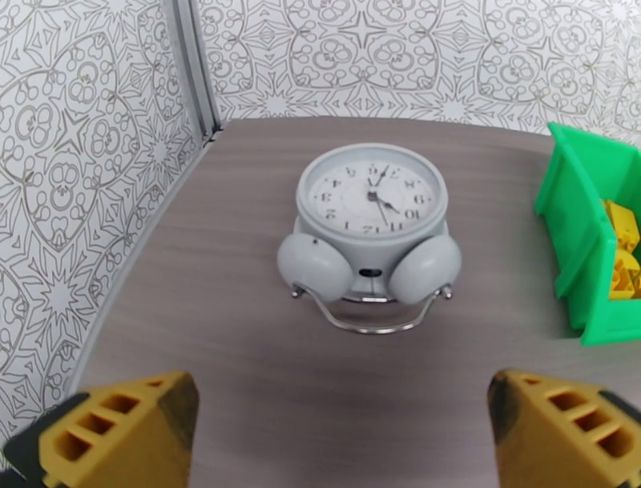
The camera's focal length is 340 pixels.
1. Which way must you shift to be aligned with the white alarm clock: left or right?
right
2. Find the gripper-frame vertical offset from the pointing axis to the green bin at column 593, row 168. In meters, please.
up 0.029
3. Which way is the green bin, left or right of the gripper jaws?
right
4. Give the along-axis distance from the fingertip plane to the white alarm clock. In meters, please. Digits only.
0.108
